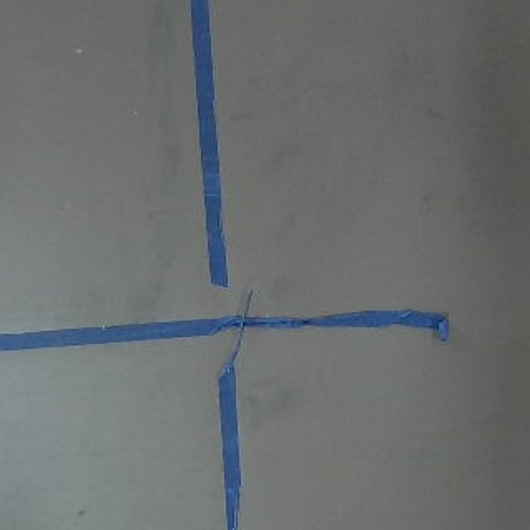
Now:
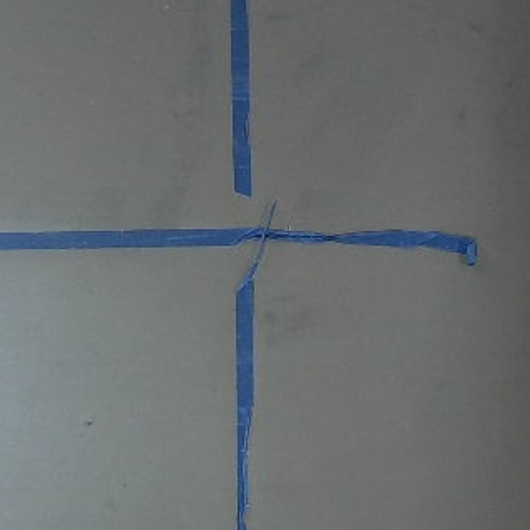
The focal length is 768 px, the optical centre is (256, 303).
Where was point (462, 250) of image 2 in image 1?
[435, 326]
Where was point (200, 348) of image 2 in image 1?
[185, 434]
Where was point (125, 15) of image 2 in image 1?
[96, 122]
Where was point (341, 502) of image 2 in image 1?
out of view
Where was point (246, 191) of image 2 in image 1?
[223, 282]
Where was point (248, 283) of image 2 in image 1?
[229, 369]
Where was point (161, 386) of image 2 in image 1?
[150, 473]
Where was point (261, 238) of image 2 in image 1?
[240, 326]
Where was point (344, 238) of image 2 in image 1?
[320, 321]
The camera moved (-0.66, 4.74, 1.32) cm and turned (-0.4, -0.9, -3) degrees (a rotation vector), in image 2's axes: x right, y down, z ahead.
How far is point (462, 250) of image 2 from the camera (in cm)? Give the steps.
Same point in image 1: (435, 326)
Lens distortion: small
Corrected for the turn = (435, 326) rotated by (0.4, 0.9, 3) degrees = (446, 330)
Shift in y = 330 - 250 = 80 px
Pixels from centre = 330 - 303 = 27 px
Depth = (focal length * move down - pixels from centre * move ahead) / shift = (768 * 4.74 - 27 * 1.32) / 80 = (3640.32 - 35.64) / 80 = 3604.68 / 80 = 45.1 cm
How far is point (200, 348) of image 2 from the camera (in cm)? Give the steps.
Same point in image 1: (185, 434)
Lens distortion: small
Corrected for the turn = (185, 434) rotated by (0.4, 0.9, 3) degrees = (191, 425)
Shift in y = 425 - 348 = 77 px
Pixels from centre = 425 - 303 = 122 px
Depth = (focal length * move down - pixels from centre * move ahead) / shift = (768 * 4.74 - 122 * 1.32) / 77 = (3640.32 - 161.04) / 77 = 3479.28 / 77 = 45.2 cm
